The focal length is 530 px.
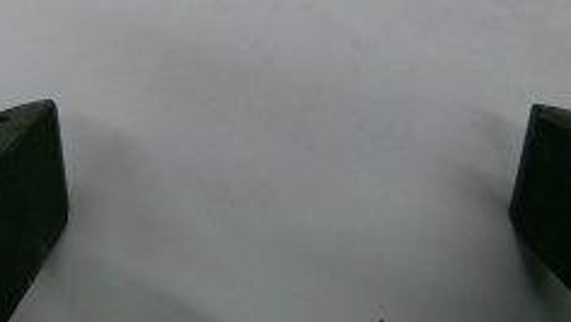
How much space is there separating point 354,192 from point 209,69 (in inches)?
1.69

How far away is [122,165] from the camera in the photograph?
0.368 feet

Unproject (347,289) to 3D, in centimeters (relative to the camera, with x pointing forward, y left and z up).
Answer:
(10.5, -1.2, -2.4)

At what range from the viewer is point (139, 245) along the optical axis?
0.106m

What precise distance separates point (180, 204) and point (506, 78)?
7.8cm

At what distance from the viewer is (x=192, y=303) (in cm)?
10.3

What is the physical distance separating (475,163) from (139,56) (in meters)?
0.079

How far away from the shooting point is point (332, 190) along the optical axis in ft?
0.366

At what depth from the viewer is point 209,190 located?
111mm

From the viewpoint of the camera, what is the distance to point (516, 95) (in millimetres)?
120

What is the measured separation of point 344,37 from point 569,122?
2.19 inches

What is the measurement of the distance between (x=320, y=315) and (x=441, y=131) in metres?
0.047

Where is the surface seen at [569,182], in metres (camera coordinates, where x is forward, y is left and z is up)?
(0.081, -0.041, -0.003)

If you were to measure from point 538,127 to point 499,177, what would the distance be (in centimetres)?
2.9

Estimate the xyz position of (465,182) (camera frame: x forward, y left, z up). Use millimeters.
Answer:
(113, -37, -4)

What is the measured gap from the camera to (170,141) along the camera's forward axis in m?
0.114

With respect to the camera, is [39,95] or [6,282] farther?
[39,95]

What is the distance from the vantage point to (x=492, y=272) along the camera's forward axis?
10.7cm

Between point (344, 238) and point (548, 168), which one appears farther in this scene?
point (344, 238)

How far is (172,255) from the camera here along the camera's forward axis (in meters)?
0.106

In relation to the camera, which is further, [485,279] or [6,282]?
[485,279]
